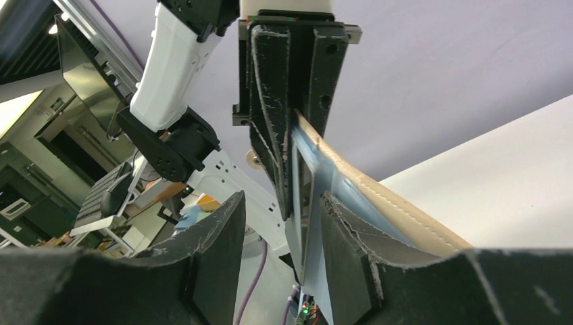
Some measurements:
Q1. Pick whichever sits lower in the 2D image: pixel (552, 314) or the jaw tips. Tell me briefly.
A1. In the 2D image, pixel (552, 314) appears lower than the jaw tips.

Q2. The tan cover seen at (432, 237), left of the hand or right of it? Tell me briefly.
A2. Right for the tan cover seen at (432, 237).

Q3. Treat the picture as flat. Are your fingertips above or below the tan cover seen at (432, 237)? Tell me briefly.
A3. In the picture, the fingertips are above the tan cover seen at (432, 237).

